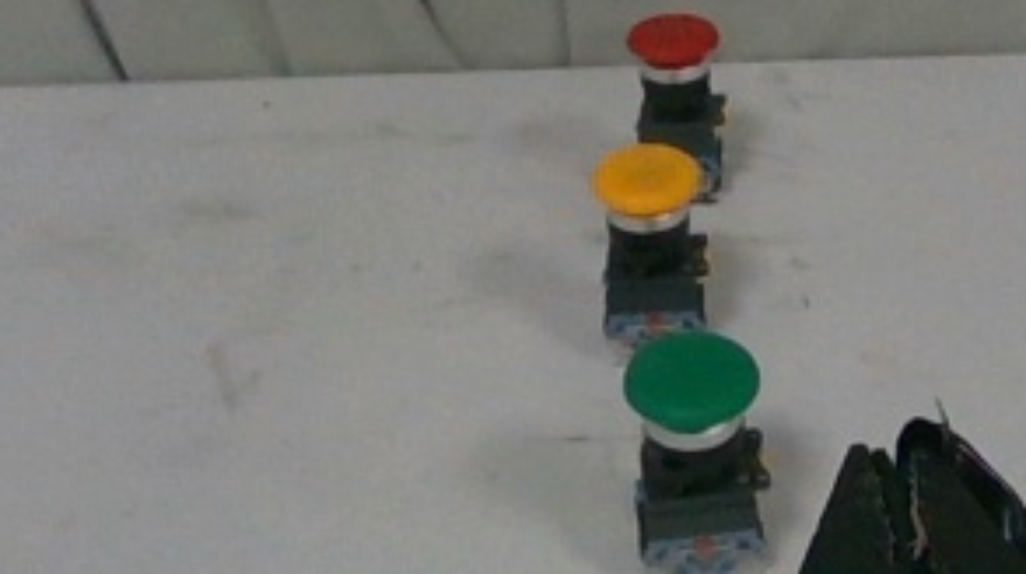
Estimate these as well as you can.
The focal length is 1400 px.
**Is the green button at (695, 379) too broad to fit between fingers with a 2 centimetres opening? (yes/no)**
Yes.

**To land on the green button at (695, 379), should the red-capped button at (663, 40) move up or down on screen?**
Down.

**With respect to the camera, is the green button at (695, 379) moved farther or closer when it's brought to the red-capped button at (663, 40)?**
Farther.

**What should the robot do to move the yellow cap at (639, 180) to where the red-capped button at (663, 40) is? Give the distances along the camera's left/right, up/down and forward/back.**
0.5 centimetres right, 5.6 centimetres up, 8.8 centimetres forward.

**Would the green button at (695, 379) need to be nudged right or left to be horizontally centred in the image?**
Left.

